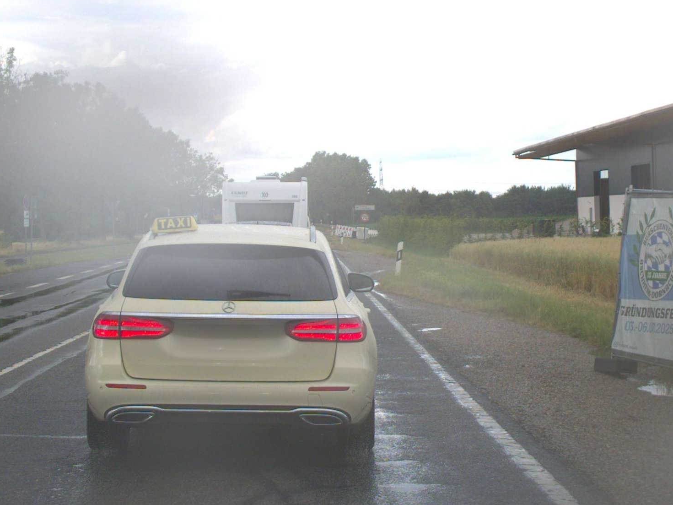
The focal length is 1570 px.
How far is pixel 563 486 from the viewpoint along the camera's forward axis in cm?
902

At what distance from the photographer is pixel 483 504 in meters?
8.33

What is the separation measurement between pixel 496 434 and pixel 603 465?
118 centimetres

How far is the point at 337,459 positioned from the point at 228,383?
0.75 metres

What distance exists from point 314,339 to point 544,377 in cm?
730

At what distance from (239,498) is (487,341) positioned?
12.3 m

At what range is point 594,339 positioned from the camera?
70.4 ft

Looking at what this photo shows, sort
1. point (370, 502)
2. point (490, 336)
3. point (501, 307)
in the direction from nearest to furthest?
point (370, 502) < point (490, 336) < point (501, 307)

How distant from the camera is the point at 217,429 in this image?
8.79 metres

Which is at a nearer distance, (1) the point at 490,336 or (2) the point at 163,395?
(2) the point at 163,395

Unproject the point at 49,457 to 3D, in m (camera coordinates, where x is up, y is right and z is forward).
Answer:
(-1.28, -1.80, 9.81)

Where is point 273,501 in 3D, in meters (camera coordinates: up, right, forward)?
(-1.39, -0.36, 8.85)

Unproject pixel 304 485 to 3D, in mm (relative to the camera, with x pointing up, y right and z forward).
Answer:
(-1319, -181, 8959)

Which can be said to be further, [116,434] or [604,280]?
[604,280]

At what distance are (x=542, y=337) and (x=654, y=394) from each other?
624 centimetres

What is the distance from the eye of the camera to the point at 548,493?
8677 millimetres

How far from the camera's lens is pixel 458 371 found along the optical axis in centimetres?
1588

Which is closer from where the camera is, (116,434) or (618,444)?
(116,434)

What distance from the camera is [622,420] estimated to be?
12549 millimetres

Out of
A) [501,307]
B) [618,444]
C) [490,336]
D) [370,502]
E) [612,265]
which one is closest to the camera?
[370,502]

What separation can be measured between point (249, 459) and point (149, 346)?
0.87 metres

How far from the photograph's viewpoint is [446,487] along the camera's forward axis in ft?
29.3

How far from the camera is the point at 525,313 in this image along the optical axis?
26.2m
